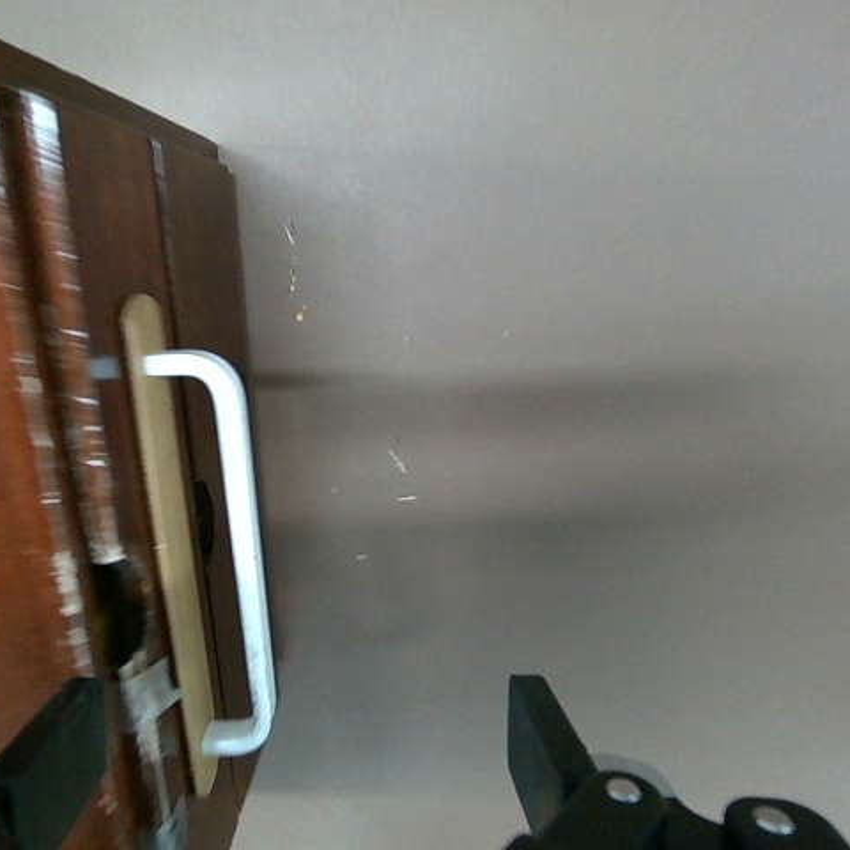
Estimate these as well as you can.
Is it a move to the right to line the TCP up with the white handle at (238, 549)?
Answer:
nope
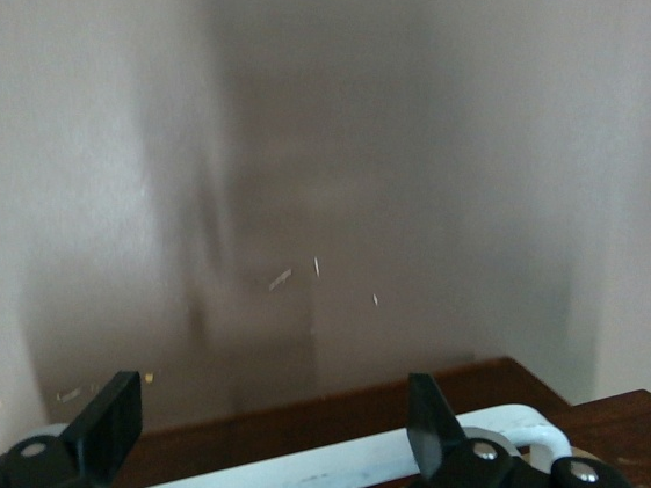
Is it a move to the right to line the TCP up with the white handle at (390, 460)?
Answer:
yep
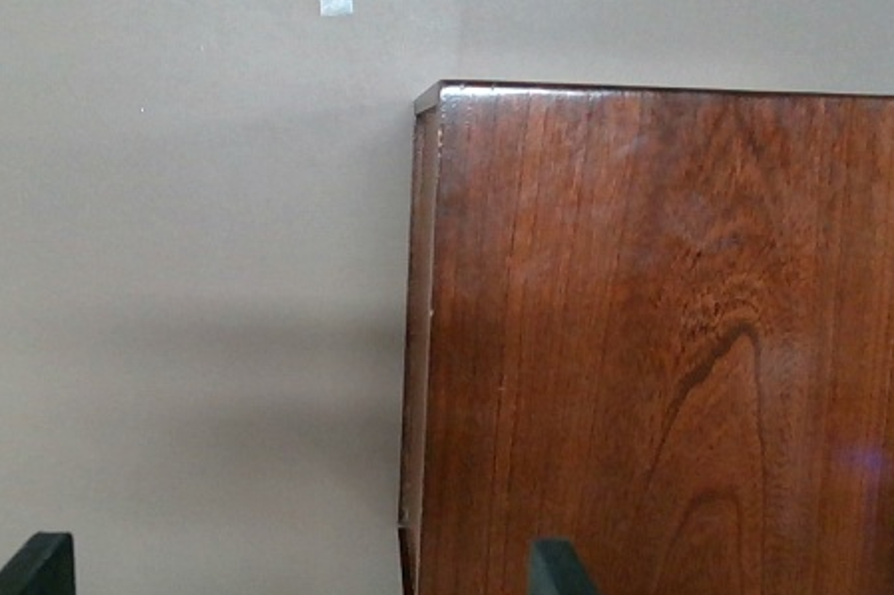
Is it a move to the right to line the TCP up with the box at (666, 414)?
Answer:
yep
